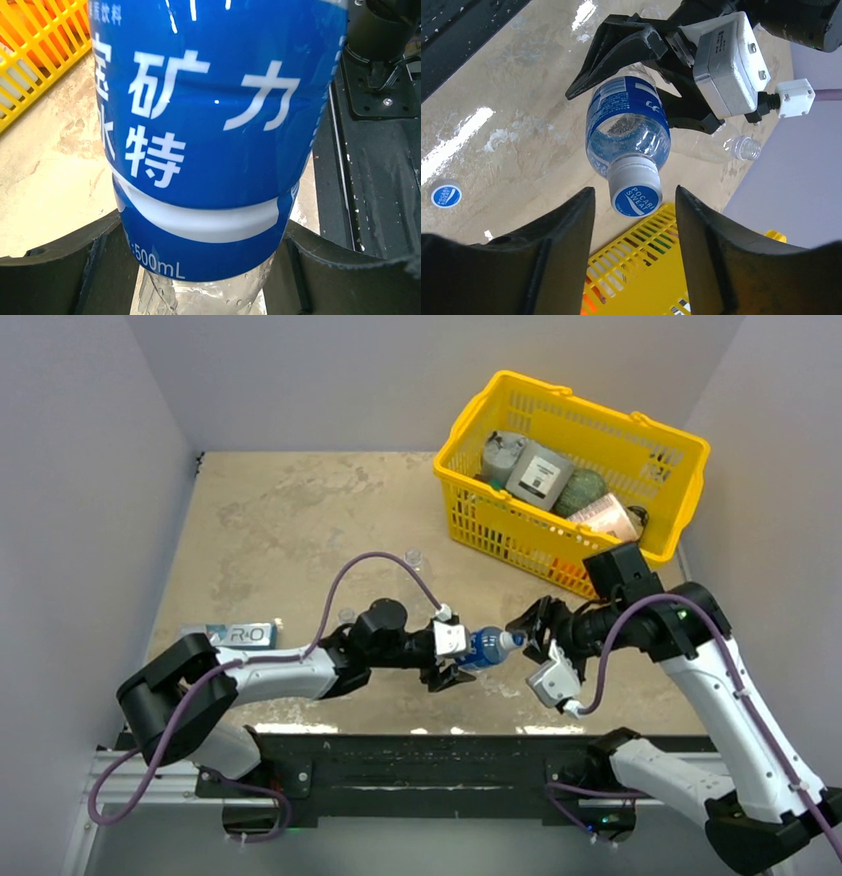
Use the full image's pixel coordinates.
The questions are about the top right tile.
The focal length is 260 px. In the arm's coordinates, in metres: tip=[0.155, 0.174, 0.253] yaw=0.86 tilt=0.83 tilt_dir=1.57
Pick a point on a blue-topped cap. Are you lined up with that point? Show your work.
Blue-topped cap: at (635, 194)
Where the gripper would land if it went straight down: (634, 192)
Error right in the image ≈ -0.003 m
Error up in the image ≈ 0.002 m
Image right, in the arm's axes = (cos(yaw), sin(yaw)) = (cos(0.86), sin(0.86)) = (0.652, 0.758)
Image up, in the arm's axes = (-sin(yaw), cos(yaw)) = (-0.758, 0.652)
Move = error right * image right + error up * image up = -0.003 * (0.652, 0.758) + 0.002 * (-0.758, 0.652) = (-0.003, -0.001) m
Target = tip + move = (0.155, 0.174) + (-0.003, -0.001) = (0.152, 0.173) m
Distance to move = sqrt((-0.003)^2 + (-0.001)^2) = 0.003 m
Lined up (within 0.02 m)? 0.003 < 0.02, so yes
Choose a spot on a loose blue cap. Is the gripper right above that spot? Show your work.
Loose blue cap: at (446, 195)
Where the gripper would land if it went straight down: (634, 192)
Error right in the image ≈ -0.086 m
Error up in the image ≈ -0.072 m
Image right, in the arm's axes = (cos(yaw), sin(yaw)) = (cos(0.86), sin(0.86)) = (0.652, 0.758)
Image up, in the arm's axes = (-sin(yaw), cos(yaw)) = (-0.758, 0.652)
Move = error right * image right + error up * image up = -0.086 * (0.652, 0.758) + (-0.072) * (-0.758, 0.652) = (-0.001, -0.112) m
Target = tip + move = (0.155, 0.174) + (-0.001, -0.112) = (0.154, 0.062) m
Distance to move = sqrt((-0.001)^2 + (-0.112)^2) = 0.112 m
Lined up (within 0.02 m)? 0.112 >= 0.02, so no
